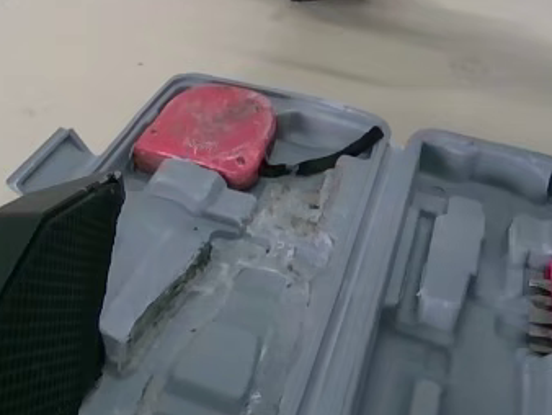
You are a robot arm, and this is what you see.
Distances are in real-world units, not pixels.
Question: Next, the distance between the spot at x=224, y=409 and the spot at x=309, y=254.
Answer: around 7.5 centimeters

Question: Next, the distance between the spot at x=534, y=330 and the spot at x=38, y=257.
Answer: around 21.4 centimeters

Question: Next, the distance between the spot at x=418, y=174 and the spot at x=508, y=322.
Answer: around 8.3 centimeters

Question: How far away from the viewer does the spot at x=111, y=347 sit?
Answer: around 23.2 centimeters

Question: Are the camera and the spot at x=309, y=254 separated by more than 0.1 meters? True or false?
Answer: true

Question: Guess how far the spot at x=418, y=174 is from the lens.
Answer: around 30.2 centimeters

